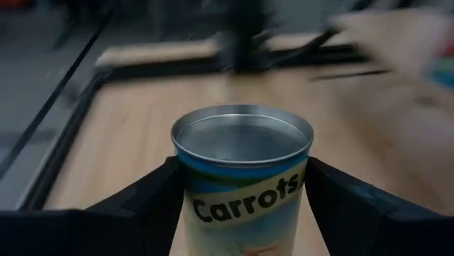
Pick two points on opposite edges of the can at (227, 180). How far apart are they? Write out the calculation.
Actual span ≈ 5.1 cm
Edge pixels: (185, 180), (303, 180)
Span in pixels = 303 − 185 = 118 px
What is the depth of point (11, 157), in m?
1.436
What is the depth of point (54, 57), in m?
2.458
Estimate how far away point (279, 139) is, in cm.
11.2
